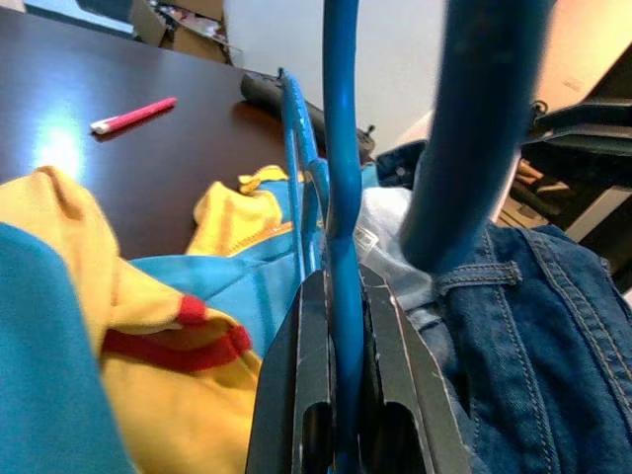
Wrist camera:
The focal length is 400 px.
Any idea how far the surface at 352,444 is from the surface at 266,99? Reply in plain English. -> Measured in 3D, the distance from the surface at 352,444 to the surface at 266,99 is 53.7 centimeters.
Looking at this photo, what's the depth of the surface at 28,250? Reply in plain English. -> Measured from the camera, the surface at 28,250 is 13.8 centimeters away.
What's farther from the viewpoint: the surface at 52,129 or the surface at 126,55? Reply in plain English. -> Between the surface at 52,129 and the surface at 126,55, the greater distance from the camera belongs to the surface at 126,55.
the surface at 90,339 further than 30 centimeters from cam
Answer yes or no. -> No
